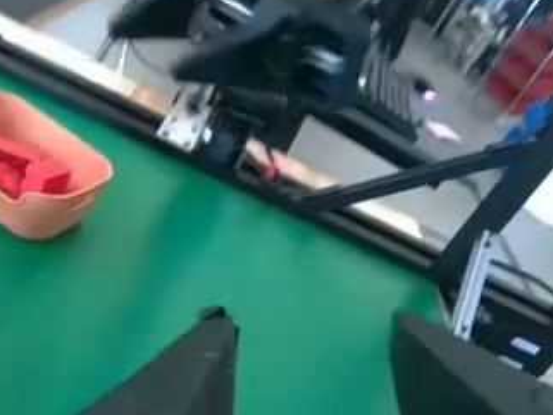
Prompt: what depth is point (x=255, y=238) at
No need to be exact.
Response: approx. 71 centimetres

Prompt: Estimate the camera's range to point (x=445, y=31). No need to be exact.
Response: approx. 478 centimetres

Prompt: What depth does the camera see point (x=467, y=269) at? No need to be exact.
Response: approx. 81 centimetres

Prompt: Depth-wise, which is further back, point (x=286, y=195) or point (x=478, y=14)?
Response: point (x=478, y=14)

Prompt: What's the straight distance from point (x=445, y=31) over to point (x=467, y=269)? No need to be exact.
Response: approx. 441 centimetres

